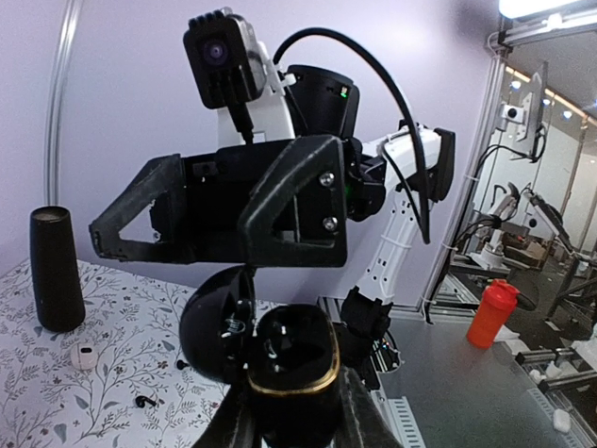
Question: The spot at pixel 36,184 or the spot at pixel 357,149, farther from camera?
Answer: The spot at pixel 36,184

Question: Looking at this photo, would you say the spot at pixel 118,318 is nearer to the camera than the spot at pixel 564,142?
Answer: Yes

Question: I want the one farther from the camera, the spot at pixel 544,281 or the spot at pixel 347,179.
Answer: The spot at pixel 544,281

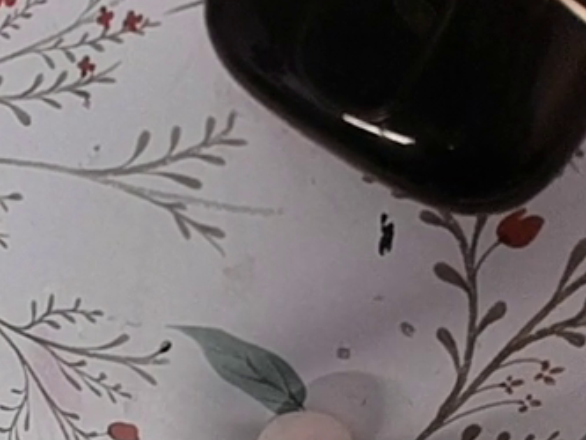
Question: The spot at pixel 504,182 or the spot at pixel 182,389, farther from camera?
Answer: The spot at pixel 182,389

